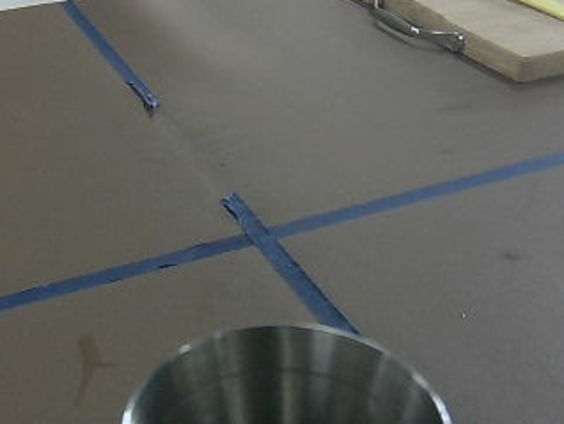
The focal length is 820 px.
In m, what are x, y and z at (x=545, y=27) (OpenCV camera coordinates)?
(0.171, -0.120, 0.556)

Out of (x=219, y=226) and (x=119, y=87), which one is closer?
(x=219, y=226)

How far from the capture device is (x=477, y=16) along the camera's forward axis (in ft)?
1.898

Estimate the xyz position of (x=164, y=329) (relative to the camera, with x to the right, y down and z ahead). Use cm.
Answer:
(-4.6, 4.6, 31.9)

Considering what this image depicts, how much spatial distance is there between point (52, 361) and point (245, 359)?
0.140 m

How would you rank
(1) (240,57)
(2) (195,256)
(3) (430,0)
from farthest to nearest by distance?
(3) (430,0) → (1) (240,57) → (2) (195,256)

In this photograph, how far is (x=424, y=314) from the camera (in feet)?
1.072

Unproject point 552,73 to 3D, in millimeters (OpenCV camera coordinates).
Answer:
(166, -85, 523)

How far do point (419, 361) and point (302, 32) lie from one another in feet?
1.168

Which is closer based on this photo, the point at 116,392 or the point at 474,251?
the point at 116,392

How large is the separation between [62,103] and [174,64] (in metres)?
0.088

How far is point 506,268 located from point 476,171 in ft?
0.279

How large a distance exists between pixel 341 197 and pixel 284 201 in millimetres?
28

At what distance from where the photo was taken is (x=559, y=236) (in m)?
0.374

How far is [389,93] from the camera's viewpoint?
51.0cm

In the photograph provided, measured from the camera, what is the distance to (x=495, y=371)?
0.299 m

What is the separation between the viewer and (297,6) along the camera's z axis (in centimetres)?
65.9

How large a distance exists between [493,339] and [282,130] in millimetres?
197

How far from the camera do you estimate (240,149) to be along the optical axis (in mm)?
448

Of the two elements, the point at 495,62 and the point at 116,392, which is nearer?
the point at 116,392

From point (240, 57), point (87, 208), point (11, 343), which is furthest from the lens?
point (240, 57)

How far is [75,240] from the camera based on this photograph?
373 millimetres

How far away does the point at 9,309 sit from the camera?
1.081 ft
